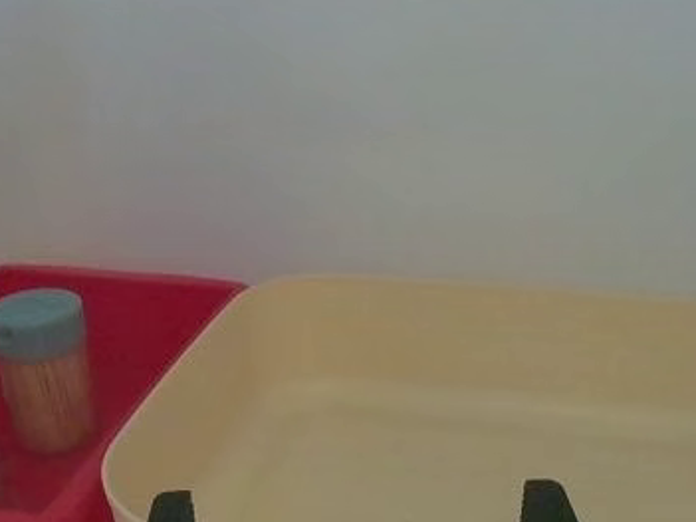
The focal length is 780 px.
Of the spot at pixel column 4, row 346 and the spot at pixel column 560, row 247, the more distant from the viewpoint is the spot at pixel column 560, row 247.
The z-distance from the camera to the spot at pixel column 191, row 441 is 36.7 cm.
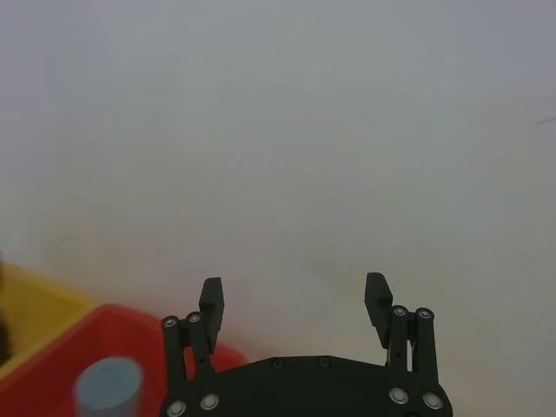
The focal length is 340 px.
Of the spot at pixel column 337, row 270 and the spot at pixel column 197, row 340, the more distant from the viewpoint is the spot at pixel column 337, row 270.
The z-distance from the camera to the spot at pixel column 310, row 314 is 35.0 cm.
